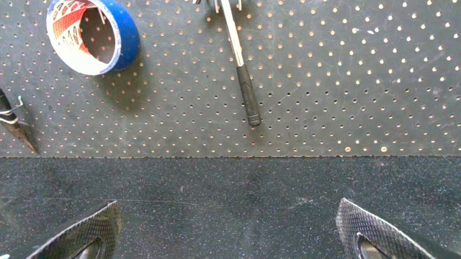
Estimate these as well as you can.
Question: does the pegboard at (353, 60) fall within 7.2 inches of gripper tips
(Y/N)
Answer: N.

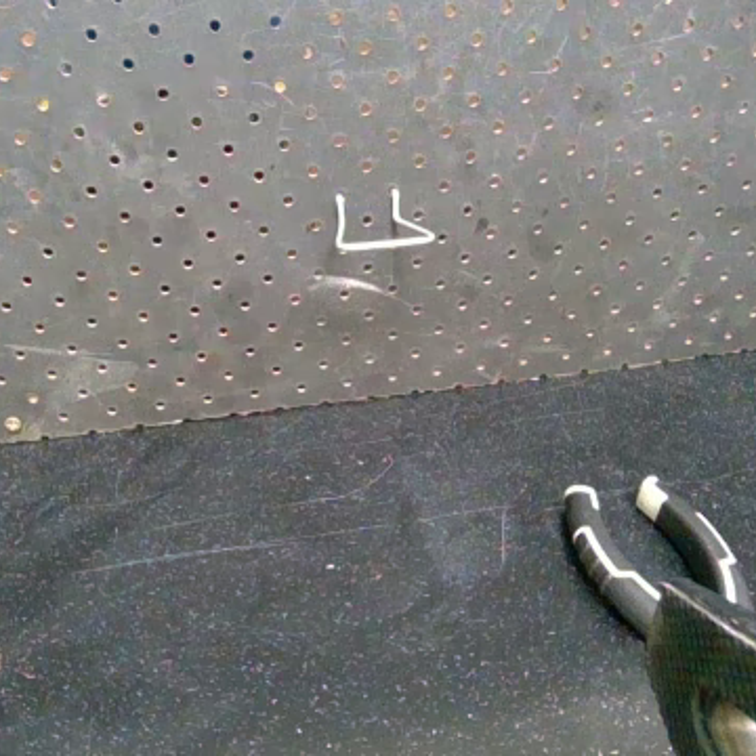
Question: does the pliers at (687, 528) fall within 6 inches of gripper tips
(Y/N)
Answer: N.

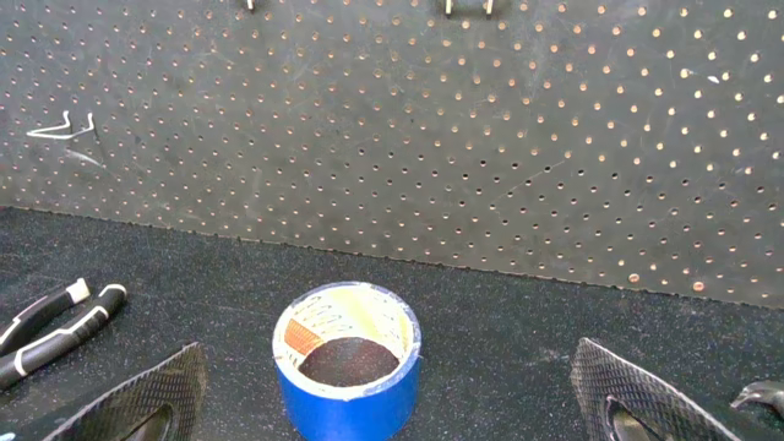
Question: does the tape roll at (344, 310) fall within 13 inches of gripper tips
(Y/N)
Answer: Y.

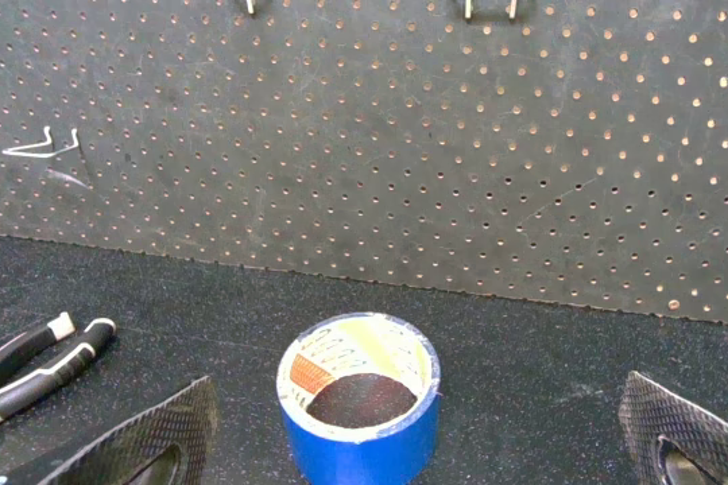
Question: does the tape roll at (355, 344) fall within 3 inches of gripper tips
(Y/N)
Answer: N.

